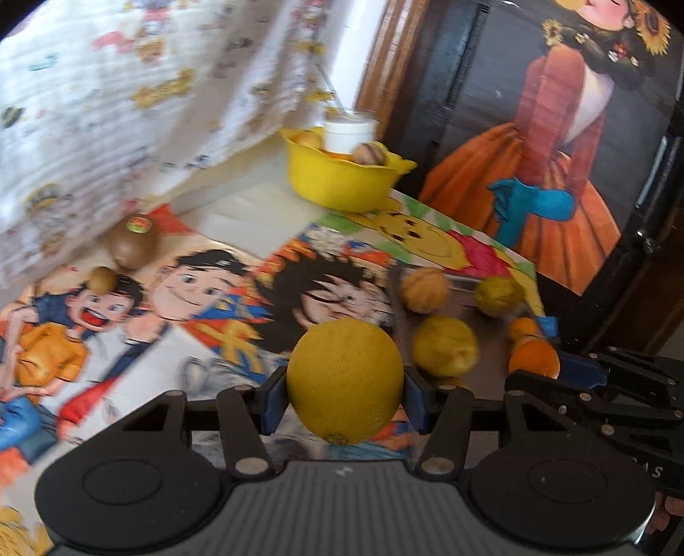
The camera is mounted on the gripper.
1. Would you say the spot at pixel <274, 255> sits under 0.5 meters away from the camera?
yes
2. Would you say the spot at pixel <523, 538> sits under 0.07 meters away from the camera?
yes
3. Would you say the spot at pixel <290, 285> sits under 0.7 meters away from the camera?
yes
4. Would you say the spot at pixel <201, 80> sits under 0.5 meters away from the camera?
yes
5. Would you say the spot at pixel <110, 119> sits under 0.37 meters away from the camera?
yes
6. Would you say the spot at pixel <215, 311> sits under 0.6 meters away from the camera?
yes
